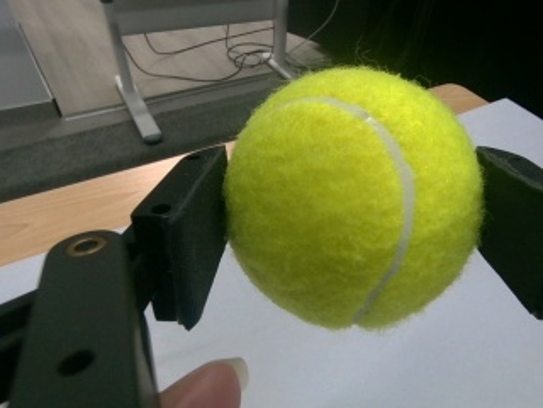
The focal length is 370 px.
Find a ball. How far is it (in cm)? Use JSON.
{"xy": [355, 196], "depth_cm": 8.1}
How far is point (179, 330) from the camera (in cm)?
25.9
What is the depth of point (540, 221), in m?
0.082
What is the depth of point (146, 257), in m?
0.078
